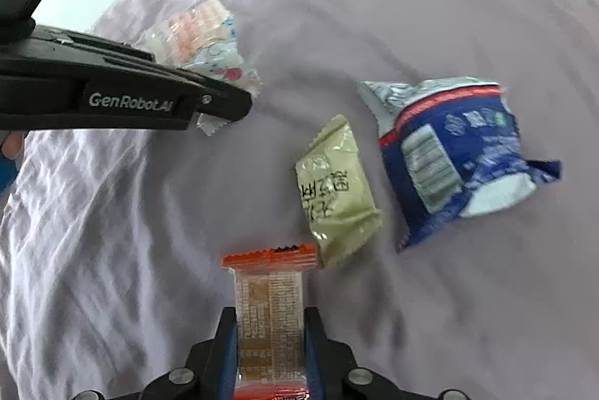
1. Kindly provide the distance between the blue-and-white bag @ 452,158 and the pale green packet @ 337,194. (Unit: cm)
That's roughly 4.6 cm.
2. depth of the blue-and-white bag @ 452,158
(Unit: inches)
It's roughly 3.8 in from the lens.
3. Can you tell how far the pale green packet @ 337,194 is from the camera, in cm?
About 11.2 cm.
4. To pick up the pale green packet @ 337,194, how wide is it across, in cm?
2.6 cm
